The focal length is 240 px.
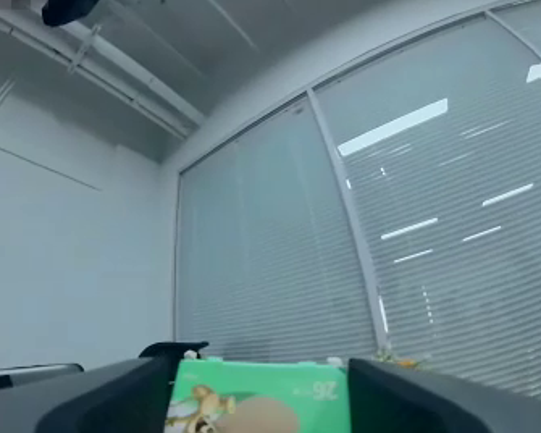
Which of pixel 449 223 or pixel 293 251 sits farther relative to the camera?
pixel 293 251

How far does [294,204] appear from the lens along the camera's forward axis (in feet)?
3.524

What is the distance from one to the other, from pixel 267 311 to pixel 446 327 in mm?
660

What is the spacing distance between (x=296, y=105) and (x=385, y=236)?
85.9cm

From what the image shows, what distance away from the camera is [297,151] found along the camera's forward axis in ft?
3.839

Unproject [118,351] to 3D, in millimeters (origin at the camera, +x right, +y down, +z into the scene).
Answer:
(-821, 717, 1059)

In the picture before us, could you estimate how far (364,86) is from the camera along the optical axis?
1075mm

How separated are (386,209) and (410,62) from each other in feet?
2.439

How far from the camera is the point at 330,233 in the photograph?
934mm

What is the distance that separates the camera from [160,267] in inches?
56.71

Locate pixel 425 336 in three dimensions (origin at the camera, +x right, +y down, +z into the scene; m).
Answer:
(0.480, 0.355, 0.626)

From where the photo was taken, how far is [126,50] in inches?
69.81

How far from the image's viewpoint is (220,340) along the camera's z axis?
1.040 meters

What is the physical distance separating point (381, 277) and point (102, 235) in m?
1.490

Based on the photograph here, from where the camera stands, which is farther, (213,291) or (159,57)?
(159,57)

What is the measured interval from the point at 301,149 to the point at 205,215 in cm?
65.2

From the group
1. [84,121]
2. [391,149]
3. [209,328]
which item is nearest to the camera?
[391,149]

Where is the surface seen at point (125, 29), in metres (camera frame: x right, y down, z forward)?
(-1.186, -1.613, 1.624)

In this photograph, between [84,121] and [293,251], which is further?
[84,121]

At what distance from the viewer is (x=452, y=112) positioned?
80.0cm

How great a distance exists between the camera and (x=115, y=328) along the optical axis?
1.104m

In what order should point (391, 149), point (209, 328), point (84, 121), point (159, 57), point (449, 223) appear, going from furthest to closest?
1. point (159, 57)
2. point (84, 121)
3. point (209, 328)
4. point (391, 149)
5. point (449, 223)

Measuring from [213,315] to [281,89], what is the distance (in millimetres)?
1316
